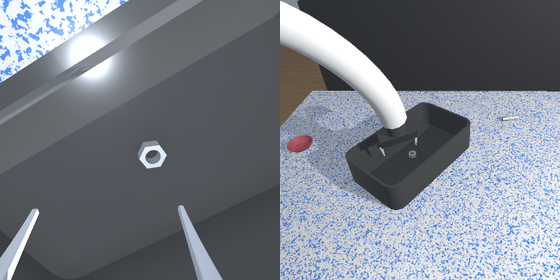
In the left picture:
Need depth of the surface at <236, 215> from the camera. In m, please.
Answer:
around 0.182 metres
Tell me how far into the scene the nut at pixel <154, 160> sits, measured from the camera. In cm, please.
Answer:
around 15.3 centimetres
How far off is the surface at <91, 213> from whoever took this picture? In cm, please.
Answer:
around 17.0 centimetres
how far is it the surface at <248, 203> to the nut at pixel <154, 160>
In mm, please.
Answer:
around 110 millimetres
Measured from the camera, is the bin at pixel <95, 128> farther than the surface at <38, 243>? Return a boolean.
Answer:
false
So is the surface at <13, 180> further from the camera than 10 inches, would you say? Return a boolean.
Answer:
false
